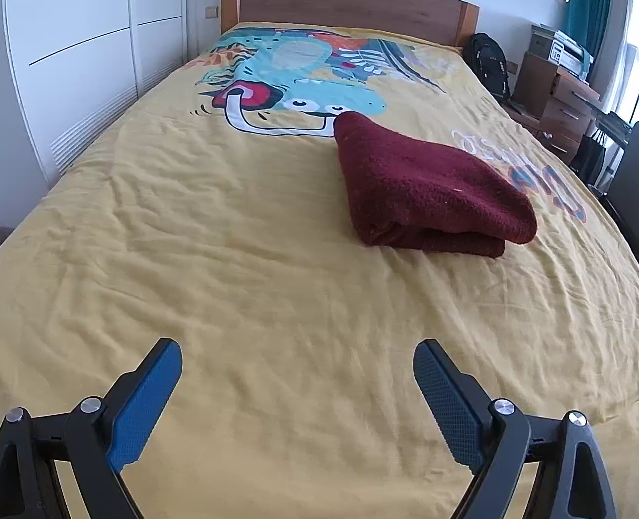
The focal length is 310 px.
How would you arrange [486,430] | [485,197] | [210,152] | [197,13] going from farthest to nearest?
[197,13], [210,152], [485,197], [486,430]

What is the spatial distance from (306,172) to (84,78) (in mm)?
1105

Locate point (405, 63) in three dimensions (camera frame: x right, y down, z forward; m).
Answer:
(0.431, -0.933, 1.197)

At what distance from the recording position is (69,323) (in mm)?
239

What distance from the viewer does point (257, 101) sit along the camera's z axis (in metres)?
0.662

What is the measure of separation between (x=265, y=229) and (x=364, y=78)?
85.5cm

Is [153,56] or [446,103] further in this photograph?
[153,56]

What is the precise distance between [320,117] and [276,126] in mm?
117

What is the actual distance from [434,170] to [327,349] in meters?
0.276

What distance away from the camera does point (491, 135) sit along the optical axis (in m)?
0.751

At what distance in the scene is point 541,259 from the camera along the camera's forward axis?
397 mm

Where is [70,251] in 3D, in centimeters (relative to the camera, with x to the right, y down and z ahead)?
(-32.7, -0.9, 30.2)

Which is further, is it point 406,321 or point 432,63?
point 432,63

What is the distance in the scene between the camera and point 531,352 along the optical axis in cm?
28.8

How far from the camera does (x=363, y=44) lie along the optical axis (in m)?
1.284

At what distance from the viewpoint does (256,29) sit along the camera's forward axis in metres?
1.318

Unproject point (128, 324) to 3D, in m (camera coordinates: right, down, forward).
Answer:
(-0.187, 0.066, 0.254)

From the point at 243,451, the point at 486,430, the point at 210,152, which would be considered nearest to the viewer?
the point at 486,430

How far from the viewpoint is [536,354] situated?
0.942ft

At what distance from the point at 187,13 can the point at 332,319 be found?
226.4cm

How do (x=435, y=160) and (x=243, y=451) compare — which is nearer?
(x=243, y=451)

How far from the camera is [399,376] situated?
0.866ft

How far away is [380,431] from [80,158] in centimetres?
69.5
